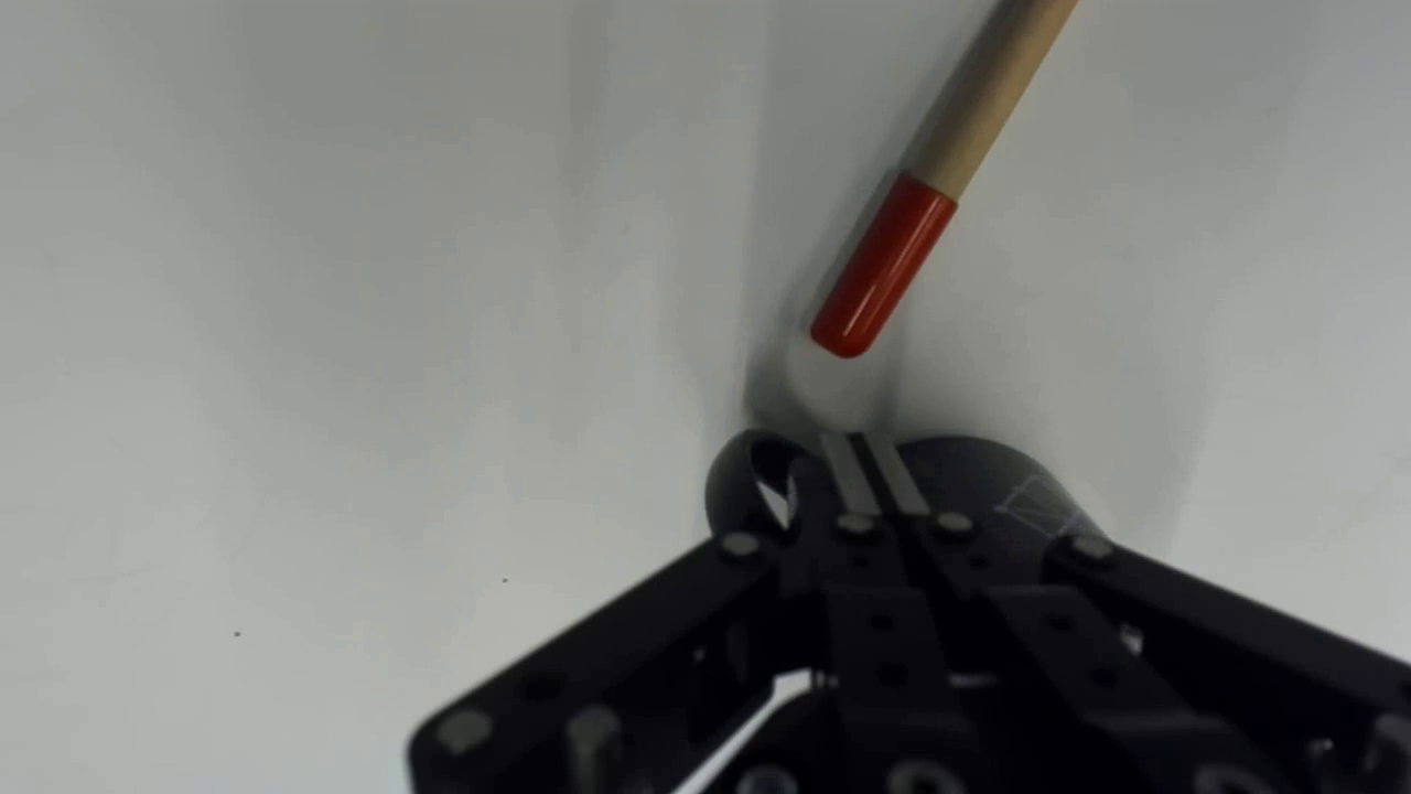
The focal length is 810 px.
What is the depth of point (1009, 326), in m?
0.22
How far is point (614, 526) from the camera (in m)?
0.25
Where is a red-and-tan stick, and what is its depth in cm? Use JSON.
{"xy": [882, 265], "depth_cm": 20.9}
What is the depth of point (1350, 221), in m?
0.21
